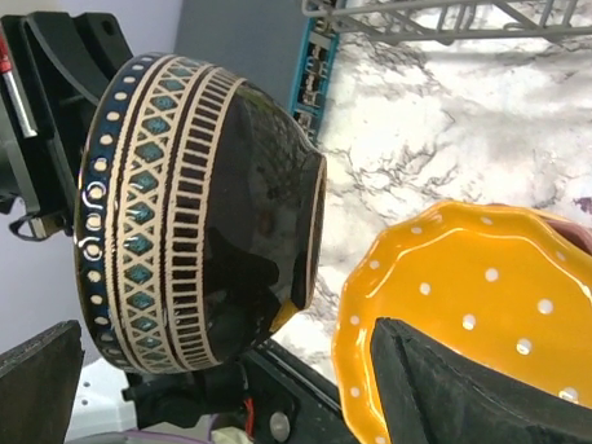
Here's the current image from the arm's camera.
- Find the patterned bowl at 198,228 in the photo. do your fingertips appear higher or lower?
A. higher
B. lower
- B
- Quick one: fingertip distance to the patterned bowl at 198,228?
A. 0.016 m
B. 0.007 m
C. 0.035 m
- C
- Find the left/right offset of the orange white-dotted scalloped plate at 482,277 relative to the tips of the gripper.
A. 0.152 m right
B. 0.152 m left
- A
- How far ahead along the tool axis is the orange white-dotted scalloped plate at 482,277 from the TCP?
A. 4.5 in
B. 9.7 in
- A
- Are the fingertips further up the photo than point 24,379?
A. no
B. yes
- B
